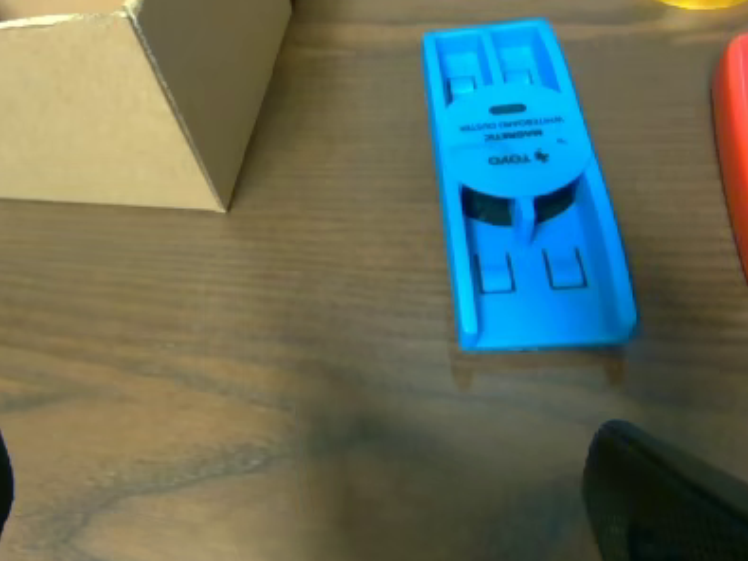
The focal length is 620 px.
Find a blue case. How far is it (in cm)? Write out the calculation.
Position in the image: (542, 285)
Edges: (442, 199), (601, 177)
Size in the image = √((601 - 442)² + (199 - 177)²) = 161 px
Physical size ≈ 5.3 cm
Distance from the camera = focal length × physical size / size in the image = 620 × 5.3 / 161 = 20.4 cm
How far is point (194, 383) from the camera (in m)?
0.220
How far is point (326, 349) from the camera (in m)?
0.217
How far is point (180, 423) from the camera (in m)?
0.212
